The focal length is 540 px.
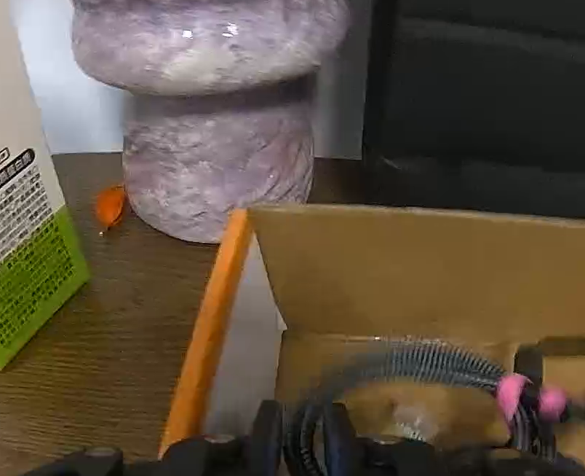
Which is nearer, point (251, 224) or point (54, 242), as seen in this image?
point (251, 224)

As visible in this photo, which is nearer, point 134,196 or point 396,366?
point 396,366

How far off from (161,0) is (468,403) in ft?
0.65

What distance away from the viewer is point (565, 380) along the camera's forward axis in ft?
0.71

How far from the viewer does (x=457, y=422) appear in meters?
0.20

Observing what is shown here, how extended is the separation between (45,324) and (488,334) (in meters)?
0.21

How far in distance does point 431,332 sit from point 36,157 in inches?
7.36

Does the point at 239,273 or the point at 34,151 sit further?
the point at 34,151

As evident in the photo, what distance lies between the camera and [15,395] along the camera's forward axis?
214 millimetres

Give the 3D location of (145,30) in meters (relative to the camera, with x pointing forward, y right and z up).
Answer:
(0.198, -0.058, 0.082)

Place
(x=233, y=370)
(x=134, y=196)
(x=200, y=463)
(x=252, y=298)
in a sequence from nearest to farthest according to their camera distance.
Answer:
(x=200, y=463) < (x=233, y=370) < (x=252, y=298) < (x=134, y=196)

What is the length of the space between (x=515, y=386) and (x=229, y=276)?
9.9cm

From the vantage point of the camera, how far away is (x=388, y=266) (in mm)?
207

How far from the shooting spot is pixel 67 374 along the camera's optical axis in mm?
224

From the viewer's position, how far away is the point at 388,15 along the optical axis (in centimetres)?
20.4

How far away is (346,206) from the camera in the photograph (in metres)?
0.19

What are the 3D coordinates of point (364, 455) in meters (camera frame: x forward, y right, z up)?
(0.098, 0.014, -0.041)

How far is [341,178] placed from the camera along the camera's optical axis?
330 millimetres

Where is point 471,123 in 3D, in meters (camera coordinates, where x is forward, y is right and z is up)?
(0.222, 0.077, 0.050)

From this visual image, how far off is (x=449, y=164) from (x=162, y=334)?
0.495 ft

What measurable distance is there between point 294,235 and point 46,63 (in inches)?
10.19

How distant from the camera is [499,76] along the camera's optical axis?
0.681 ft

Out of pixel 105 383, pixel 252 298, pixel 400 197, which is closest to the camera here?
pixel 252 298
